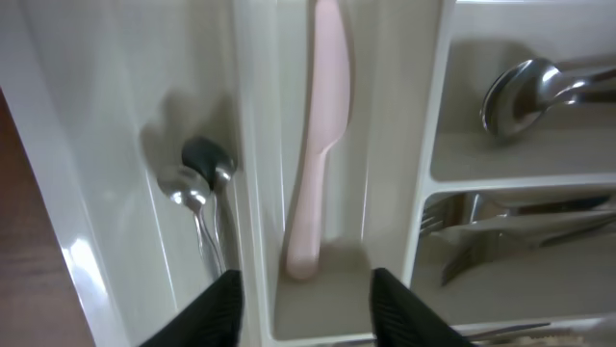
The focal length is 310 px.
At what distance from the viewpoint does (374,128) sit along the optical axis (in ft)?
0.579

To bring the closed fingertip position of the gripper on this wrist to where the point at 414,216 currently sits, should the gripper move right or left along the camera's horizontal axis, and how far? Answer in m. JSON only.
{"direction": "right", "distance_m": 0.055}

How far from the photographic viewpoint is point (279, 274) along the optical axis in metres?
0.213

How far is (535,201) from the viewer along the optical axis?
214 millimetres

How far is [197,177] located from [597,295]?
11.03 inches

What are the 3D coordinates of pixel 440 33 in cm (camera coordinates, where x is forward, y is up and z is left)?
(12.6, 5.7, -5.3)

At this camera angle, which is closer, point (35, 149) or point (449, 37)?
point (449, 37)

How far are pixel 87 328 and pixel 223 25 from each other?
23.5cm

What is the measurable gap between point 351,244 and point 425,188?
0.078 m

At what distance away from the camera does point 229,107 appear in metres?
0.174

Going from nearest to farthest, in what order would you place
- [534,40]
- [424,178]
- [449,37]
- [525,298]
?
[449,37] → [424,178] → [534,40] → [525,298]

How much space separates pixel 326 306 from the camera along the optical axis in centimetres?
20.1

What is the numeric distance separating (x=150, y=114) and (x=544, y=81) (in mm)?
219

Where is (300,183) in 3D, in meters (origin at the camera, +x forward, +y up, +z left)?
(0.194, -0.006, 0.005)

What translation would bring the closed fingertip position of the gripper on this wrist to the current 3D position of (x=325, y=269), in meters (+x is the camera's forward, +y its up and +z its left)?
(0.122, -0.032, -0.013)

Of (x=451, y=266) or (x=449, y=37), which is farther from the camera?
(x=451, y=266)

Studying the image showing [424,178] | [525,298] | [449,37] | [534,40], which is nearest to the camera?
[449,37]

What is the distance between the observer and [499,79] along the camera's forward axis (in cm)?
16.6

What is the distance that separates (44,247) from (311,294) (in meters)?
0.175

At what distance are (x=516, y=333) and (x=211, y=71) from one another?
0.315 metres

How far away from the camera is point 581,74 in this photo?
180mm

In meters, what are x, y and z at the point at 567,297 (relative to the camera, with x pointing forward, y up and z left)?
(0.214, -0.085, -0.179)

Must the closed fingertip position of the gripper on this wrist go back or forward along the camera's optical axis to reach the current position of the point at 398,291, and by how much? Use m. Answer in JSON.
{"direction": "back", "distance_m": 0.020}

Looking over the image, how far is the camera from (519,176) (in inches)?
6.25

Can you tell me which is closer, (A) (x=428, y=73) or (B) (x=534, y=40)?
(A) (x=428, y=73)

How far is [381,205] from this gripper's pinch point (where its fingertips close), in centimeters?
9.9

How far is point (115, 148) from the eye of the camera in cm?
17.4
